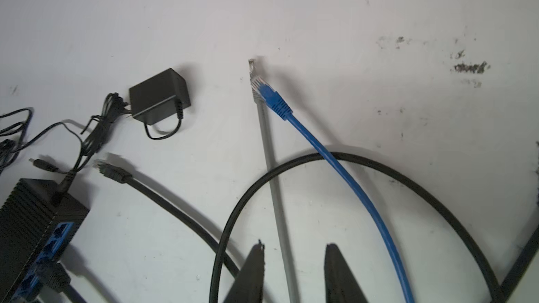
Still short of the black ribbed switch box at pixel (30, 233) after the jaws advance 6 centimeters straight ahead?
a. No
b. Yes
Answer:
b
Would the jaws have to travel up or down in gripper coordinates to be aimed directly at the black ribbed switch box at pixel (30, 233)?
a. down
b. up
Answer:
a
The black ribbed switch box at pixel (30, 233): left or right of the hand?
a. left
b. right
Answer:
a
